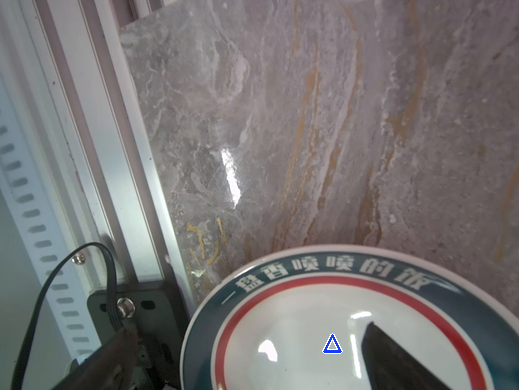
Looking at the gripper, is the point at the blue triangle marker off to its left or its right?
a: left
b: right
b
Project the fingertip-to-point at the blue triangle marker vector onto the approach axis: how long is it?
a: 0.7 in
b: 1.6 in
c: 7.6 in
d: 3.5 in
a
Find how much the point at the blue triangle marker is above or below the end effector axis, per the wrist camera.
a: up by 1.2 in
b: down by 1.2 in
b
